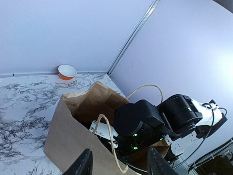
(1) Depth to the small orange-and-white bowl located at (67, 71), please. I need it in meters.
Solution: Maybe 0.722 meters.
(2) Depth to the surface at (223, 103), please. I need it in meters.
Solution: Maybe 0.541 meters.
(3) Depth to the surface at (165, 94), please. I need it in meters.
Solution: Maybe 0.789 meters.
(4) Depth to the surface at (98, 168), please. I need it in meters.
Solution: Maybe 0.205 meters.
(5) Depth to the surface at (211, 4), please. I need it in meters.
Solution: Maybe 0.500 meters.
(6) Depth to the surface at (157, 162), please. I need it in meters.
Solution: Maybe 0.068 meters.
